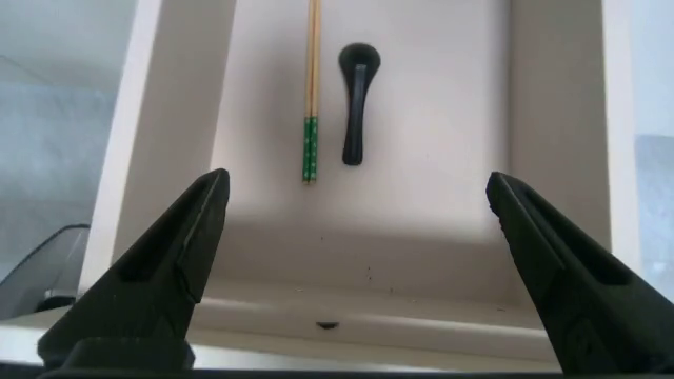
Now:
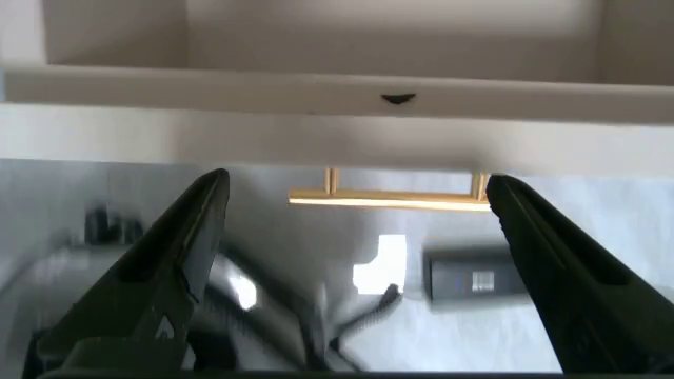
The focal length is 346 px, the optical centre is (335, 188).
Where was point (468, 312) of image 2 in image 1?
out of view
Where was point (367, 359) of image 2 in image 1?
out of view
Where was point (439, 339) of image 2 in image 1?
out of view
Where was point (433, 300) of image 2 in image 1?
out of view
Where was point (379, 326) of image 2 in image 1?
out of view
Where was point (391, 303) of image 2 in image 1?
out of view
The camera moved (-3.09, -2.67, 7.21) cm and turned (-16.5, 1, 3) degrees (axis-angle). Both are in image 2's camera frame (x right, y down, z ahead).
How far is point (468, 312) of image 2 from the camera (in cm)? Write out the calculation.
Same point in image 1: out of view, so can't triangulate
Estimated depth ≈ 75.3 cm
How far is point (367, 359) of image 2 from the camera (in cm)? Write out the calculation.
Same point in image 1: out of view, so can't triangulate
Estimated depth ≈ 78.3 cm
